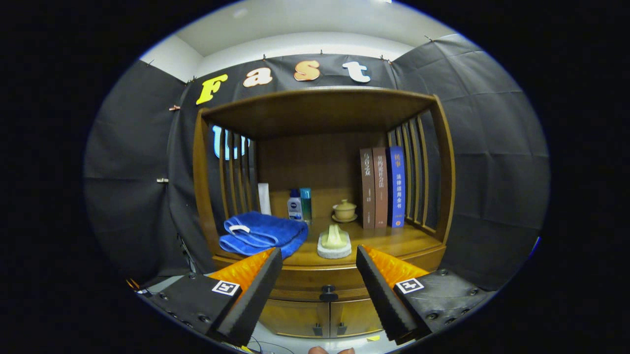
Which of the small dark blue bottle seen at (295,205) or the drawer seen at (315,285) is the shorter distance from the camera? the drawer
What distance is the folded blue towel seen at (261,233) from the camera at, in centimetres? 32.2 centimetres
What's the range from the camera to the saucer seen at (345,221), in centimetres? 51.4 centimetres
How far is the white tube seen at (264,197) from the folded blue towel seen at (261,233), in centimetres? 24.5 centimetres
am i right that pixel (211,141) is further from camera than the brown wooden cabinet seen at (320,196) yes
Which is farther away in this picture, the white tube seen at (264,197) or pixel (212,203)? pixel (212,203)
